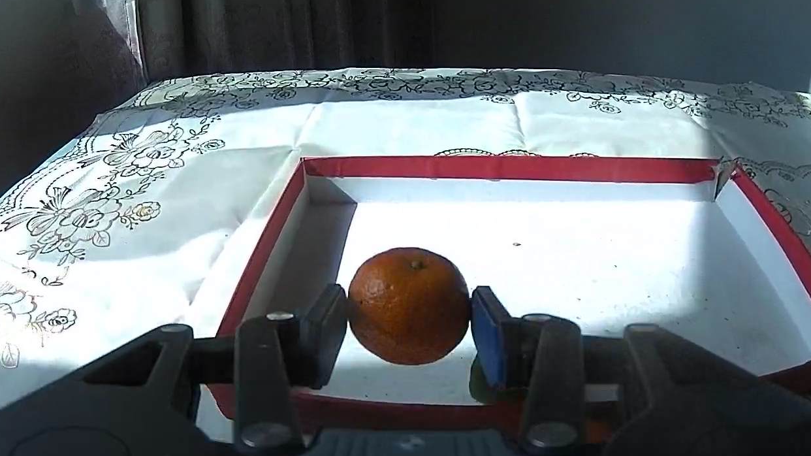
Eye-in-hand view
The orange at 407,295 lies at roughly 13 centimeters from the camera.
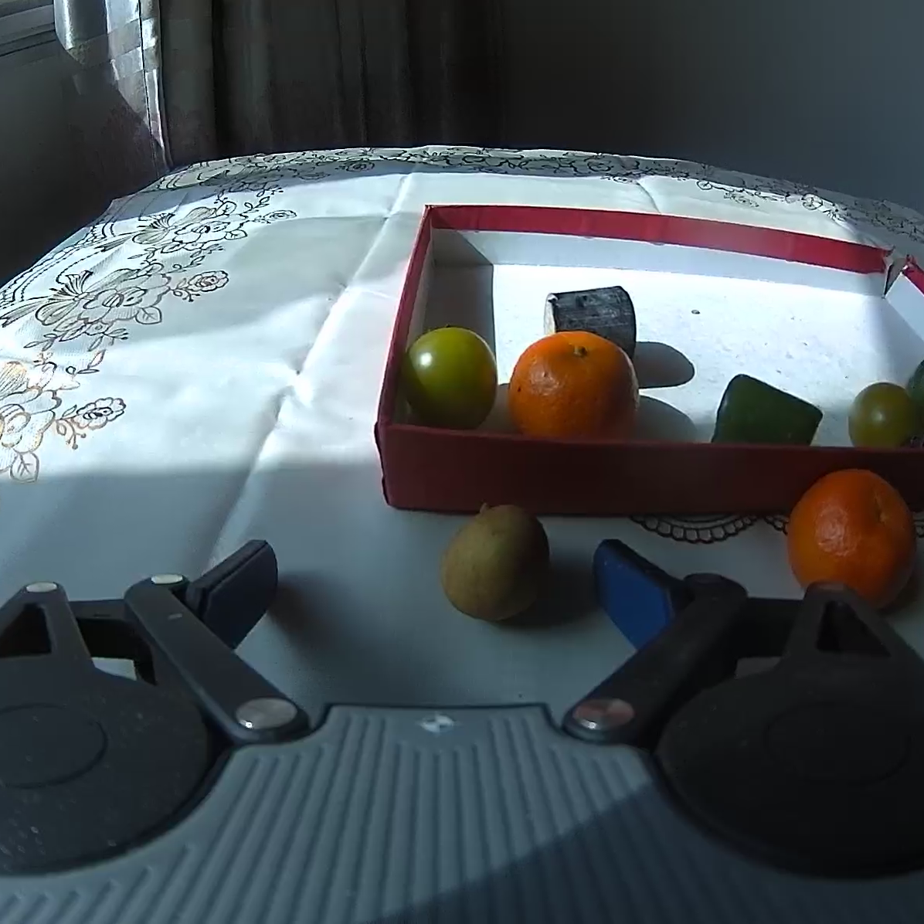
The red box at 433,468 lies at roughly 16 centimeters from the camera.
